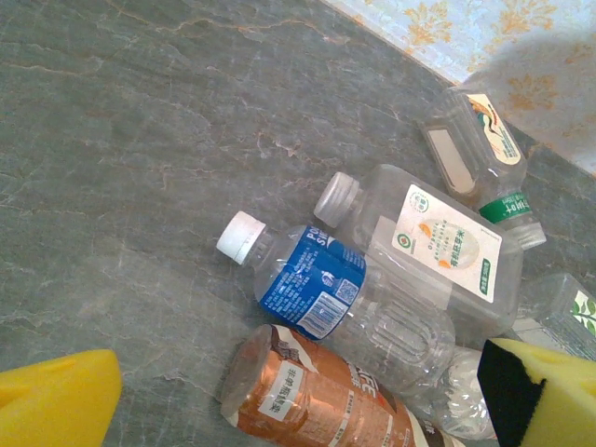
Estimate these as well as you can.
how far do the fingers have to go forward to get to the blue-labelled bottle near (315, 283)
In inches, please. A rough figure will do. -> 4 in
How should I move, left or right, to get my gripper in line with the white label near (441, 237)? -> right
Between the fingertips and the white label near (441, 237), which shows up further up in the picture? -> the white label near (441, 237)
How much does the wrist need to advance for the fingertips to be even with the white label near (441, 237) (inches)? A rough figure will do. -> 7 in
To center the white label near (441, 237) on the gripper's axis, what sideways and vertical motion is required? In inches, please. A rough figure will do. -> right 4 in, then down 2 in
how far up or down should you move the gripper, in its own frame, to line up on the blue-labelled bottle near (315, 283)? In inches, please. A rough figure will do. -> down 2 in
